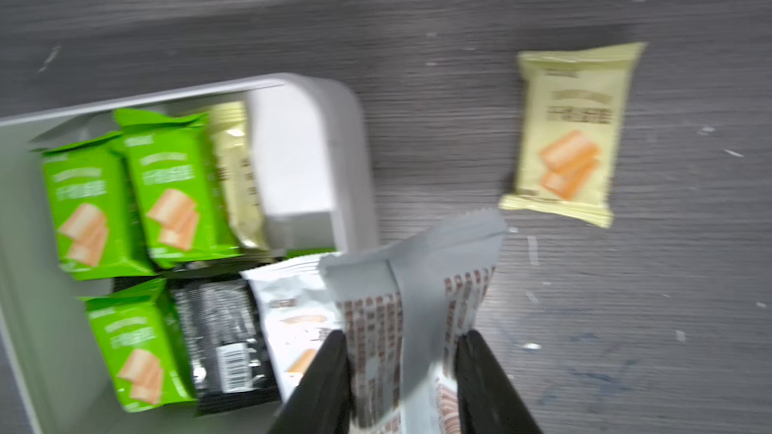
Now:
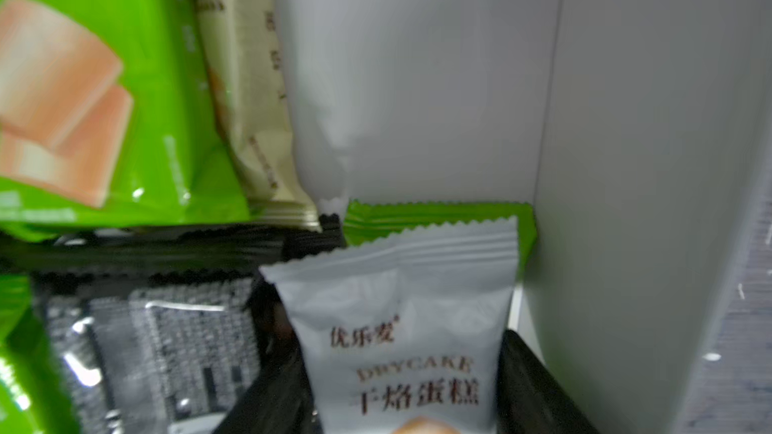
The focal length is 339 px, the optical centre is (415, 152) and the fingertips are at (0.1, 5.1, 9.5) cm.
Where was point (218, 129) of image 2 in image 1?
[226, 221]
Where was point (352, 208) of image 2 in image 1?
[287, 253]
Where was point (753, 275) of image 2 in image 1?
[534, 285]
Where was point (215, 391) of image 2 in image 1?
[235, 331]
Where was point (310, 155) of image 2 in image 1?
[270, 229]
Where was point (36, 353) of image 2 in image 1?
[165, 308]
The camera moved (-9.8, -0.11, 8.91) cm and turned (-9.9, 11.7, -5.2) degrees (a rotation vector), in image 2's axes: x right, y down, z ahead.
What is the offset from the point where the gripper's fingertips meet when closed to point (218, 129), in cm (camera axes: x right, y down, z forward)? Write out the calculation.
Same point in image 1: (226, 221)
Lens distortion: small
With the camera's turn undone = (226, 221) rotated by (9.9, -11.7, 5.2) degrees = (123, 144)
Parallax in x = 123 - 218 = -95 px
Pixels from centre = 123 - 415 = -292 px
Depth = (focal length · move right - pixels from centre · move ahead) / parallax = (339 · (-9.8) - (-292) · 8.91) / (-95) = (-3322.2 - (-2601.72)) / (-95) = -720.48 / (-95) = 7.6 cm
Right of the camera = (x - centre x) · depth / focal length = (218 - 415) · 7.6 / 339 = -4.4 cm
Down from the camera = (y - centre y) · depth / focal length = (129 - 152) · 7.6 / 339 = -0.5 cm
Offset = (right, down, depth) - fingertips = (-4.4, -0.5, 7.6) - (0.1, 5.1, 9.5) = (-4.5, -5.6, -1.9) cm
Between the fingers? no
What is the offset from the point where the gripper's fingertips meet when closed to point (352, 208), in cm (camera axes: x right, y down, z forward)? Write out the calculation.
Same point in image 1: (287, 253)
Lens distortion: small
With the camera's turn undone = (287, 253) rotated by (9.9, -11.7, 5.2) degrees = (199, 183)
Parallax in x = 199 - 352 = -153 px
Pixels from centre = 199 - 415 = -216 px
Depth = (focal length · move right - pixels from centre · move ahead) / parallax = (339 · (-9.8) - (-216) · 8.91) / (-153) = (-3322.2 - (-1924.56)) / (-153) = -1397.64 / (-153) = 9.1 cm
Right of the camera = (x - centre x) · depth / focal length = (352 - 415) · 9.1 / 339 = -1.7 cm
Down from the camera = (y - centre y) · depth / focal length = (208 - 152) · 9.1 / 339 = 1.5 cm
Offset = (right, down, depth) - fingertips = (-1.7, 1.5, 9.1) - (0.1, 5.1, 9.5) = (-1.8, -3.6, -0.4) cm
Between the fingers? no
